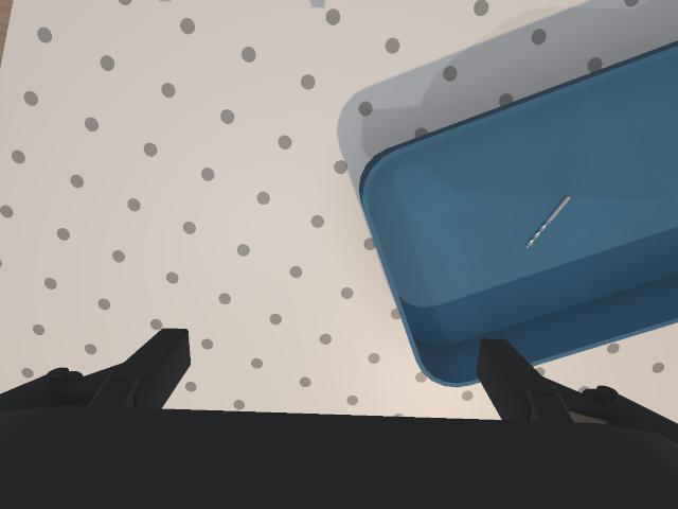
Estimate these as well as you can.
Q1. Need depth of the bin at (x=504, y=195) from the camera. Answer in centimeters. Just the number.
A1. 34

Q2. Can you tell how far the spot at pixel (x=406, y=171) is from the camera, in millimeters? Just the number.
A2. 332

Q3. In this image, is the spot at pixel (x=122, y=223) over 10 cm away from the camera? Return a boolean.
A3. True

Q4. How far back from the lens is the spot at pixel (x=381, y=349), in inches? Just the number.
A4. 15

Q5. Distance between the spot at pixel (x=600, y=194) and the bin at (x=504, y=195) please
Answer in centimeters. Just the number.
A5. 8

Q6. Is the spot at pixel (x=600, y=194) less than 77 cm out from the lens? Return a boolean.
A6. True

